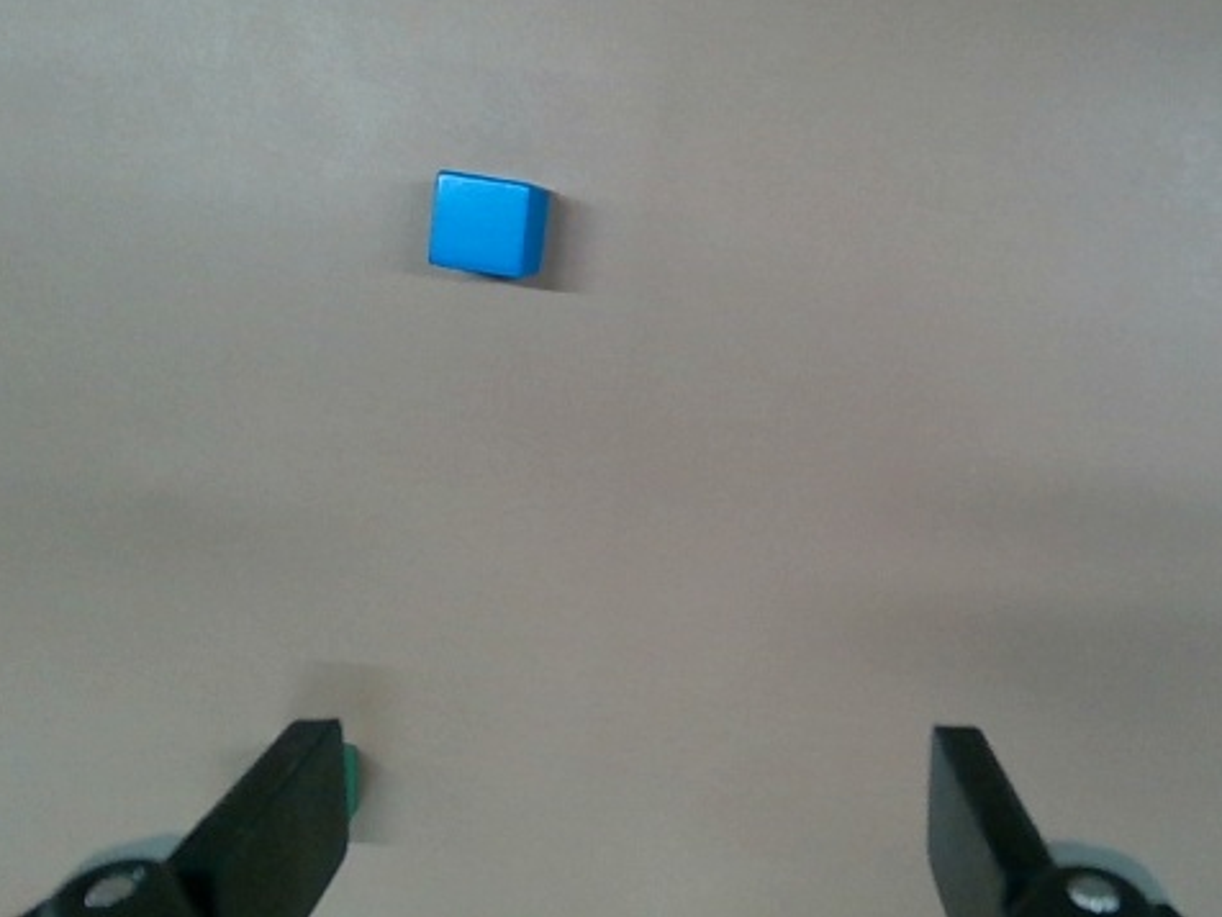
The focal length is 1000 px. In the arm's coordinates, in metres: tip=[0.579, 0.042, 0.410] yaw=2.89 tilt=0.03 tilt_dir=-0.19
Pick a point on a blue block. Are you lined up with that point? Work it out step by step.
Blue block: pixel (489, 224)
Where the gripper would land: (713, 409)
Gap right in the picture ≈ -0.115 m
Gap up in the picture ≈ 0.105 m
Picture right, in the arm's axes = (cos(yaw), sin(yaw)) = (cos(2.89), sin(2.89)) = (-0.969, 0.249)
Picture up, in the arm's axes = (-sin(yaw), cos(yaw)) = (-0.249, -0.969)
Move = gap right × picture right + gap up × picture up = -0.115 × (-0.969, 0.249) + 0.105 × (-0.249, -0.969) = (0.085, -0.130) m
Goal = tip + move = (0.579, 0.042) + (0.085, -0.130) = (0.664, -0.088) m
Length of the move = √(0.085² + (-0.130)²) = 0.155 m
Lined up (within 0.02 m)? 0.155 ≥ 0.02, so no
